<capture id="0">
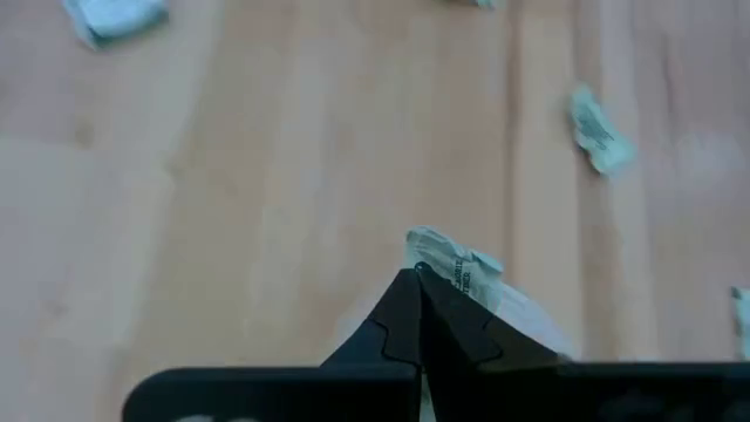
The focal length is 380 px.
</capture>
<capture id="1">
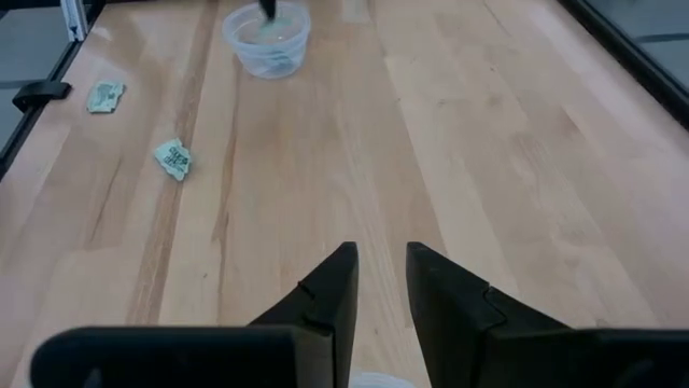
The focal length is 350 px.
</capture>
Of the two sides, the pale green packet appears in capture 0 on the right.
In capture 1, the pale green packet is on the left.
